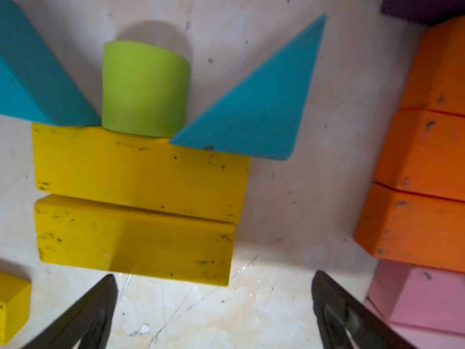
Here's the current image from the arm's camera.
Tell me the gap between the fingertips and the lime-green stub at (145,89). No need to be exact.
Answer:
9 centimeters.
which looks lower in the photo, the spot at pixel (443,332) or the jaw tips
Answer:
The spot at pixel (443,332).
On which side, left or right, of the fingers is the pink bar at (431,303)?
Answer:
Right.
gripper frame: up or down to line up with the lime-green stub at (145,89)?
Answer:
Up.
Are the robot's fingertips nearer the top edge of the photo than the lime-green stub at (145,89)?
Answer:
No.
